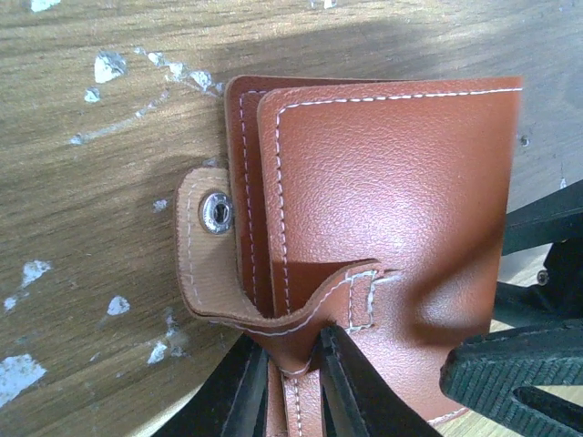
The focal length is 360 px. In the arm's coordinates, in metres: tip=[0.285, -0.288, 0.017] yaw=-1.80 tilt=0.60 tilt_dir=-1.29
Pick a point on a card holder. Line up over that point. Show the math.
Card holder: at (367, 186)
Spot straight below the gripper: (292, 350)
Gap right in the image ≈ 0.013 m
Gap up in the image ≈ 0.044 m
Image right, in the arm's axes = (cos(yaw), sin(yaw)) = (cos(-1.80), sin(-1.80)) = (-0.227, -0.974)
Image up, in the arm's axes = (-sin(yaw), cos(yaw)) = (0.974, -0.227)
Move = gap right × image right + gap up × image up = 0.013 × (-0.227, -0.974) + 0.044 × (0.974, -0.227) = (0.040, -0.023) m
New position = tip + move = (0.285, -0.288) + (0.040, -0.023) = (0.325, -0.311) m
Length of the move = √(0.040² + (-0.023)²) = 0.046 m
Lined up already (within 0.02 m)? 0.046 ≥ 0.02, so no
